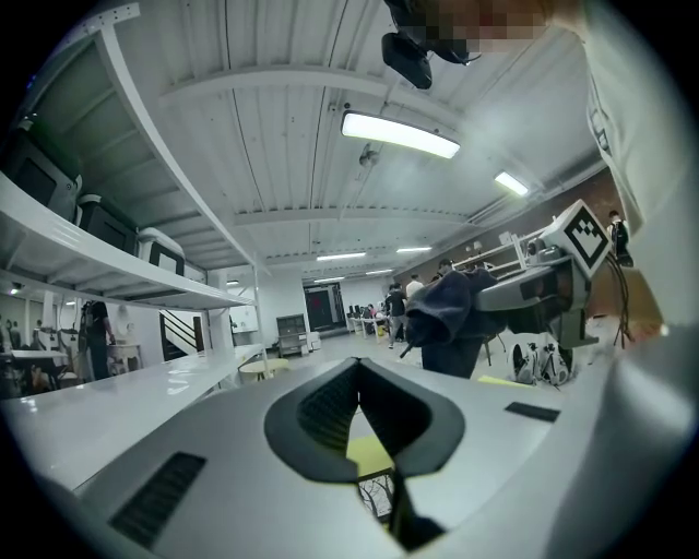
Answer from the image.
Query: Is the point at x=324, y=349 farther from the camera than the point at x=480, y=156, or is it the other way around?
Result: the point at x=324, y=349
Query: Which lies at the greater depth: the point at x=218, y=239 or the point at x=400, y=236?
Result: the point at x=400, y=236
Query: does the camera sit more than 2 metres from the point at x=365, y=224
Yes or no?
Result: yes
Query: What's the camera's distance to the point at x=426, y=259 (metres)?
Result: ~4.91 metres
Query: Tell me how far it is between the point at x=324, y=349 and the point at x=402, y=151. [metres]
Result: ~4.94 metres
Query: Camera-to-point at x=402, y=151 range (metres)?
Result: ~1.63 metres
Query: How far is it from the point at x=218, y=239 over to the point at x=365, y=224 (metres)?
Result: ~2.76 metres
